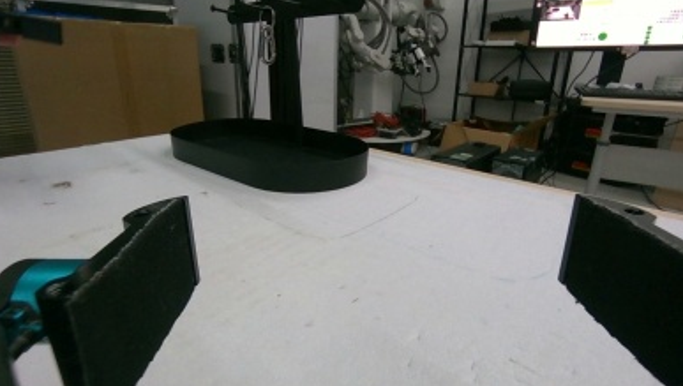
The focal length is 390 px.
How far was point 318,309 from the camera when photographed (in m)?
0.212

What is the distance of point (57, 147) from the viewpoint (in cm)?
167.0

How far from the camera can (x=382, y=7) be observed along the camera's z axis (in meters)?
3.023

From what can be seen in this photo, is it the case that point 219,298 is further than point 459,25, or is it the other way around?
point 459,25

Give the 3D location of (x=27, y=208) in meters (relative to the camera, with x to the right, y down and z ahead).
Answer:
(-0.281, 0.014, 0.337)

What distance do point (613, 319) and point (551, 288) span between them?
0.179 metres

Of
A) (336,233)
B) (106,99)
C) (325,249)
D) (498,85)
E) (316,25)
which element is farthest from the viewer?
(498,85)

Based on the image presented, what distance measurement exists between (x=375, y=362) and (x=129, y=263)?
0.137 m

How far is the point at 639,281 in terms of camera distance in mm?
69

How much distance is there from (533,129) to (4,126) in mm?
3607

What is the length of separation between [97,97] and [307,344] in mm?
1923

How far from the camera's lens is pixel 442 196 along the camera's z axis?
0.379 meters

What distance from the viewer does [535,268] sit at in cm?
25.5

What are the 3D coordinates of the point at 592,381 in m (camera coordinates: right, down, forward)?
(0.110, 0.083, 0.168)

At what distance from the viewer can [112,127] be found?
5.823 ft

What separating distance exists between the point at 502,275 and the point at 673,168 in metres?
1.732

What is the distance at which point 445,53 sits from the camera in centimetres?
339.5

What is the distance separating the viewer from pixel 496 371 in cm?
17.2

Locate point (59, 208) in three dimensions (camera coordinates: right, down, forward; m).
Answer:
(-0.253, 0.014, 0.338)

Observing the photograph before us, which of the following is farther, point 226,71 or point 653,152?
point 226,71

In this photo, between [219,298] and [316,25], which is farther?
[316,25]

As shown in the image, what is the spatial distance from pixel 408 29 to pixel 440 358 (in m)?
3.378

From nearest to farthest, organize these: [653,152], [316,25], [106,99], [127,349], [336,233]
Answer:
[127,349] < [336,233] < [653,152] < [106,99] < [316,25]
